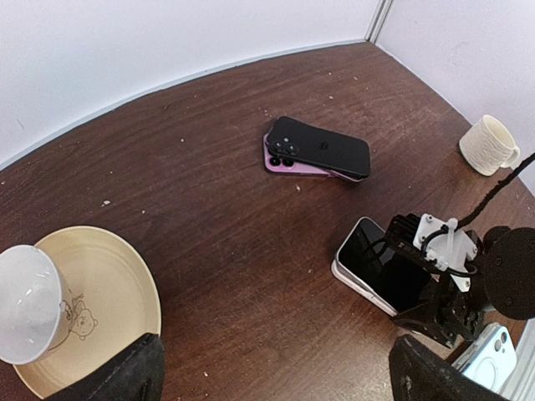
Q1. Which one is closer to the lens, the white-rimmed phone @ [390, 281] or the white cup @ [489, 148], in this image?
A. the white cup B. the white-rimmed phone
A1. B. the white-rimmed phone

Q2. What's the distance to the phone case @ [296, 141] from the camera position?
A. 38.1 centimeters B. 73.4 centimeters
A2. A. 38.1 centimeters

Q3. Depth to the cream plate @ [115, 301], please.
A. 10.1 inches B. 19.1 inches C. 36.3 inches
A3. A. 10.1 inches

